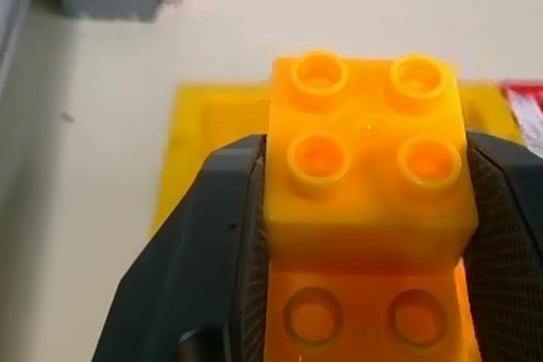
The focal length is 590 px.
Question: What would you say the width of the yellow-orange studded block seen at (369,192) is? Report lengths in centimeters. Roughly is fine. Tell me briefly.
Answer: Best guess: 3 centimeters.

Question: How far into the scene is the yellow-orange studded block seen at (369,192), counting from the camera? Report lengths in centimeters. Roughly is fine. Answer in a sentence.
Answer: Its depth is about 9 centimeters.

